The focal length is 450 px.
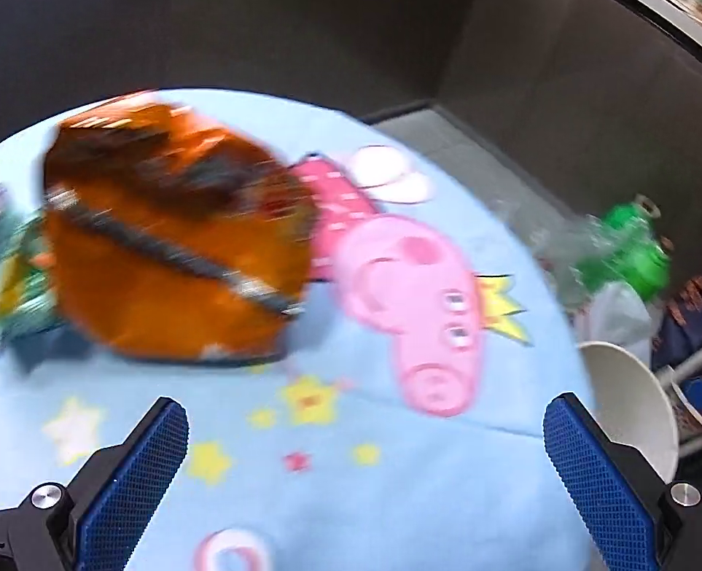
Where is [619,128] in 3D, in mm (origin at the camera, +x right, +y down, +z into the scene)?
(779, -457, 1076)

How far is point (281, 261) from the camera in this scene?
0.224 m

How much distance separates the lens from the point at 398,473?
0.753 feet

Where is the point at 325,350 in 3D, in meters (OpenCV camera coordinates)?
(-0.015, 0.039, 0.266)

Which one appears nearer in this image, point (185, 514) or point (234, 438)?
point (185, 514)

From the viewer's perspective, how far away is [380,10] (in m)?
1.012

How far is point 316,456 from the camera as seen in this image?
22.7cm

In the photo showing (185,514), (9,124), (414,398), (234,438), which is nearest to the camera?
(185,514)

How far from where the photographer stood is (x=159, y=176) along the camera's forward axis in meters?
0.194

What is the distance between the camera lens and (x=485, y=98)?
138.1 cm

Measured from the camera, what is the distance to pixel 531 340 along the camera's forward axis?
0.301 meters

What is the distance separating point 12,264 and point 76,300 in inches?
1.98

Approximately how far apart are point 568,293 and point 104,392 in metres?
0.981

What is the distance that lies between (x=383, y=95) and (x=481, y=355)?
1225 mm

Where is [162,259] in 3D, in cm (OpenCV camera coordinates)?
(-9.6, -1.3, 21.3)

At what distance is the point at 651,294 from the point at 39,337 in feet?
3.564

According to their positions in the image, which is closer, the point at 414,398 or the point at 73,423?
the point at 73,423

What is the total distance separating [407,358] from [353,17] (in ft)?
3.278

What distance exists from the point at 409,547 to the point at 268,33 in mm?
967

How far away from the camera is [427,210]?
1.171ft

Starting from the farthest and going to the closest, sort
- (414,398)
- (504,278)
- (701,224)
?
(701,224)
(504,278)
(414,398)

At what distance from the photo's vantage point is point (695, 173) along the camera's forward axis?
37.47 inches
